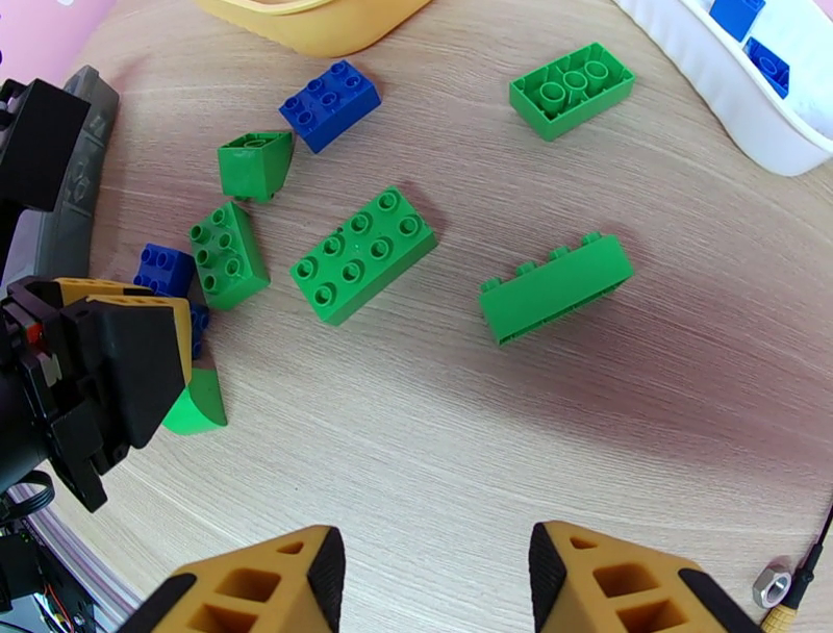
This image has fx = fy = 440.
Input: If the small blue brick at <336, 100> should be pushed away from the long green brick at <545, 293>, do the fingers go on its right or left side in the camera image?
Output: right
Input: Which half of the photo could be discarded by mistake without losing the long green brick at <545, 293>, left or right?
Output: left
